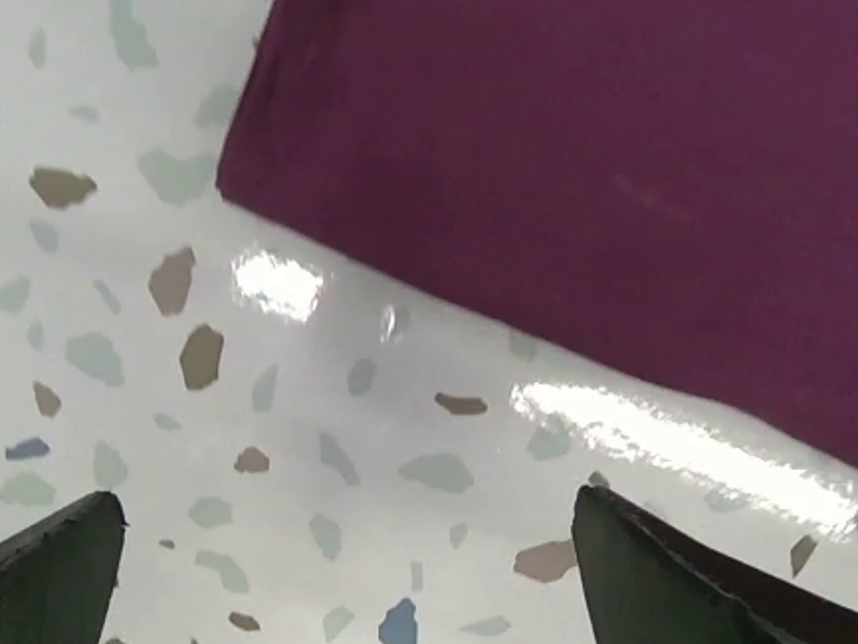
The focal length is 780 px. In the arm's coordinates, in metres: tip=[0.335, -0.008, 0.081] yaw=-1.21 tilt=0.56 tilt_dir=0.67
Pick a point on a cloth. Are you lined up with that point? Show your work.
Cloth: pixel (680, 133)
Spot straight below the gripper: (406, 385)
Error right in the picture ≈ 0.064 m
Error up in the picture ≈ 0.068 m
Picture right, in the arm's axes = (cos(yaw), sin(yaw)) = (cos(-1.21), sin(-1.21)) = (0.353, -0.936)
Picture up, in the arm's axes = (-sin(yaw), cos(yaw)) = (0.936, 0.353)
Move = error right · picture right + error up · picture up = 0.064 · (0.353, -0.936) + 0.068 · (0.936, 0.353) = (0.086, -0.036) m
Goal = tip + move = (0.335, -0.008) + (0.086, -0.036) = (0.421, -0.044) m
Length of the move = √(0.086² + (-0.036)²) = 0.093 m
Lined up (within 0.02 m)? 0.093 ≥ 0.02, so no
